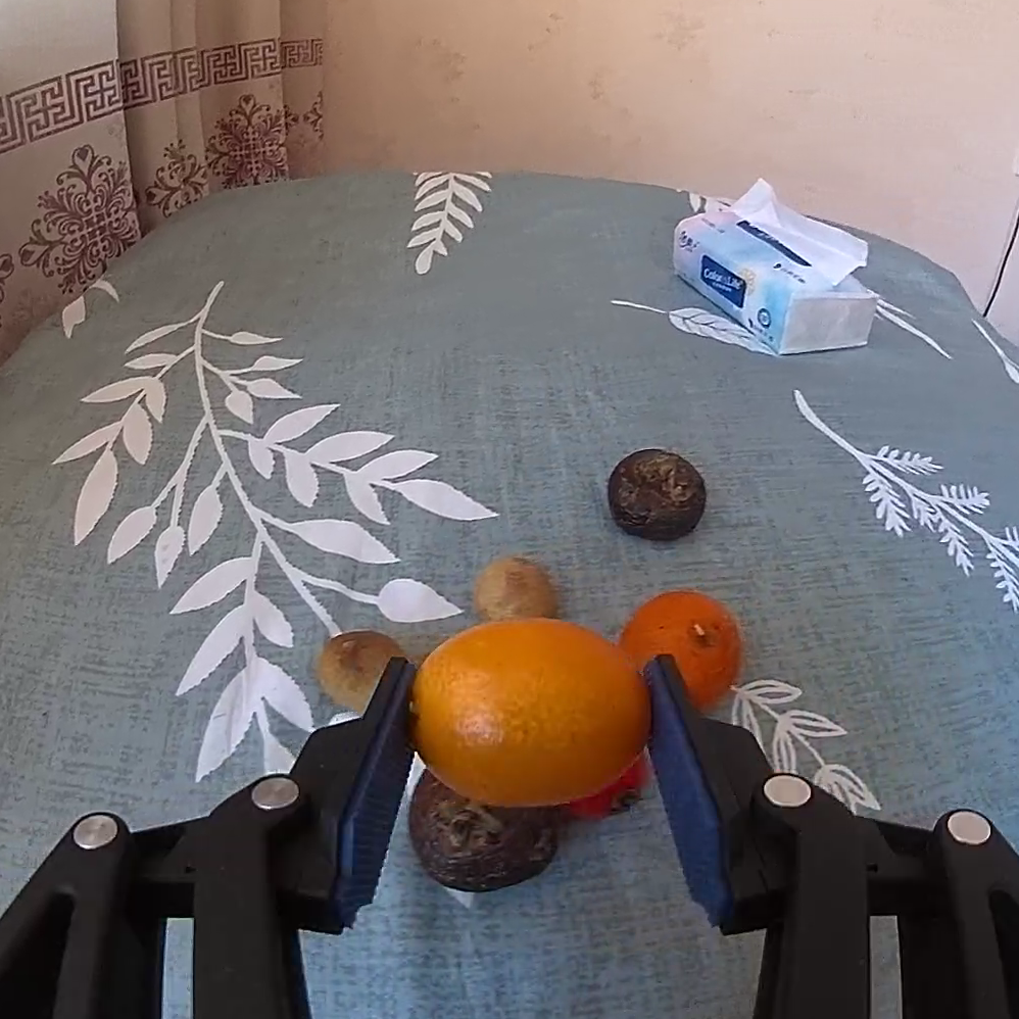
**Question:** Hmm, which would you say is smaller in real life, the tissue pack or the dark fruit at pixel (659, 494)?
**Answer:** the dark fruit

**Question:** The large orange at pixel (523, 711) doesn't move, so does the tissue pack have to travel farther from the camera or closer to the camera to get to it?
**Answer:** closer

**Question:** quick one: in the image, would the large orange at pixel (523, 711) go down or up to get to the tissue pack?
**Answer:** up

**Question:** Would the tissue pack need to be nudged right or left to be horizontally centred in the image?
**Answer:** left

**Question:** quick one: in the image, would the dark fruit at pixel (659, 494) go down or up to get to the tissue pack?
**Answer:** up

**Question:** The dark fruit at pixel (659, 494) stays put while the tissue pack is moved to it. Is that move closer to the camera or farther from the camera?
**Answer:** closer

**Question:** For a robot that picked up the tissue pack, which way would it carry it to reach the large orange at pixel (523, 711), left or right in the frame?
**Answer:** left

